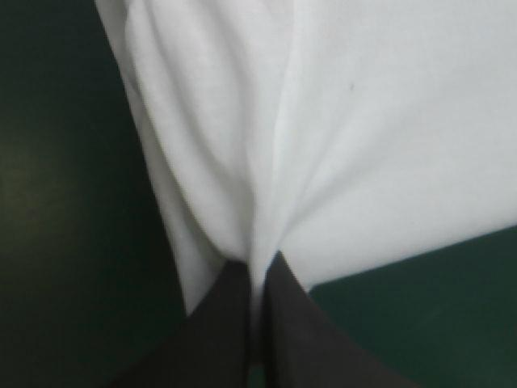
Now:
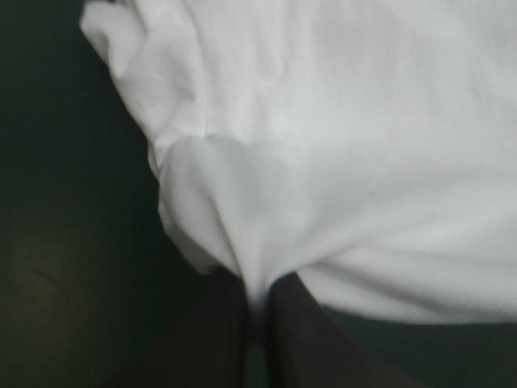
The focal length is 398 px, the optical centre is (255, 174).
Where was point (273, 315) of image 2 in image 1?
on the gripper
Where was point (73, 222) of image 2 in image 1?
out of view
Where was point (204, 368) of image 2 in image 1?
on the gripper
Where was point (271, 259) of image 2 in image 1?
moved
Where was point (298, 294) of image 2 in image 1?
on the gripper
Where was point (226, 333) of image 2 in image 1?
on the gripper
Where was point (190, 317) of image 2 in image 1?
on the gripper
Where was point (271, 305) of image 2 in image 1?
on the gripper
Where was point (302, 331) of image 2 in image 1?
on the gripper
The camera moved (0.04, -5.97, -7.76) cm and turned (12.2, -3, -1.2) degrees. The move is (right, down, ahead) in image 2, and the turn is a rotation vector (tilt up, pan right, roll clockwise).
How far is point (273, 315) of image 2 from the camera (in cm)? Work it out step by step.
In image 1: it moves with the camera, so can't triangulate
Depth ≈ 8.7 cm
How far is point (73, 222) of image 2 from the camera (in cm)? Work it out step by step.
In image 1: out of view, so can't triangulate
Depth ≈ 23.0 cm
